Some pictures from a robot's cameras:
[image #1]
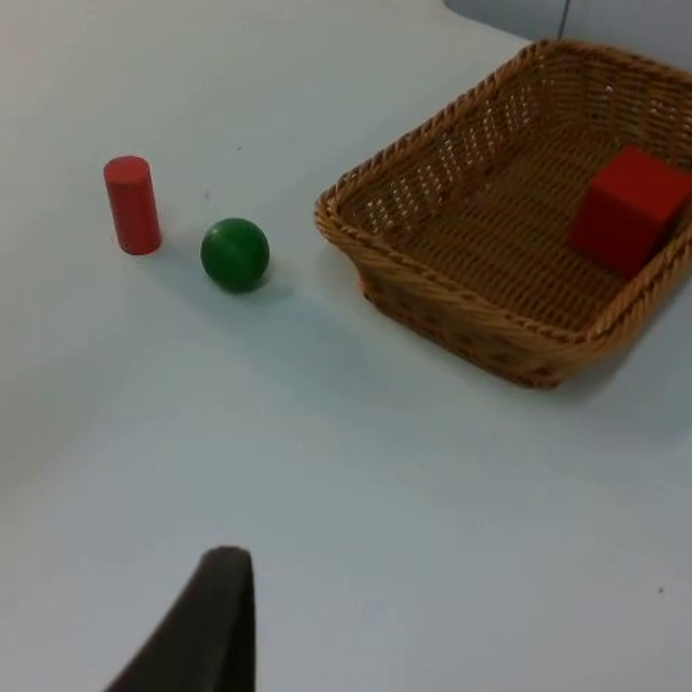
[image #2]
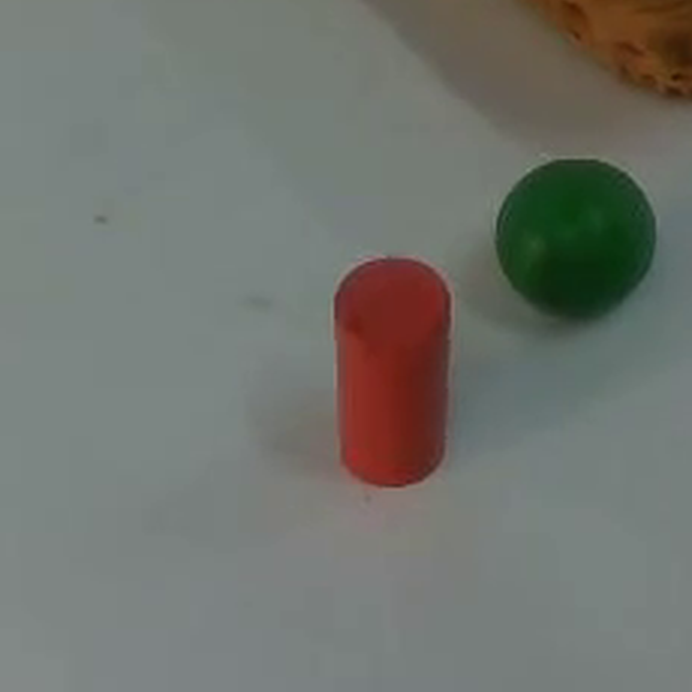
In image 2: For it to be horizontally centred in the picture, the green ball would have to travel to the left.
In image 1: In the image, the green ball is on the left.
